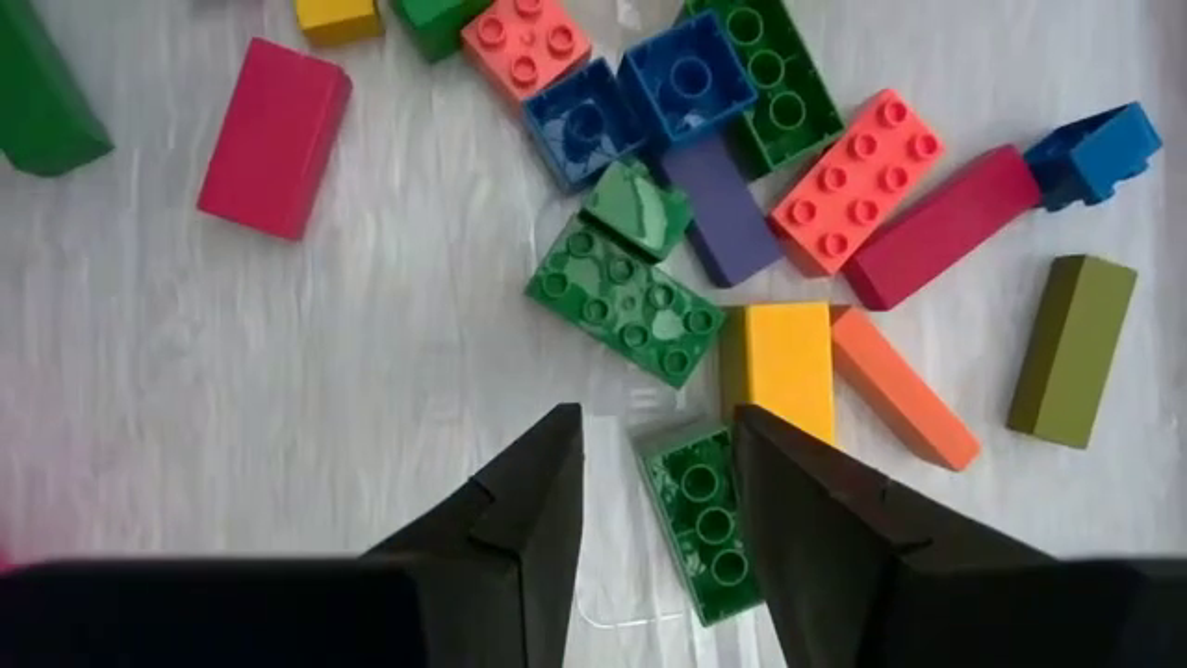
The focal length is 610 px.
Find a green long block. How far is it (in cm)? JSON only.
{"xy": [1089, 284], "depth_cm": 22.8}
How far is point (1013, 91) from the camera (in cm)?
23.7
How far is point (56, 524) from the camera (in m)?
0.207
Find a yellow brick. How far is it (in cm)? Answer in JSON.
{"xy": [776, 342], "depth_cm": 19.9}
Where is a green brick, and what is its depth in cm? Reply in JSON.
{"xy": [599, 288], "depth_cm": 20.2}
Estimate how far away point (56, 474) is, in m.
0.206
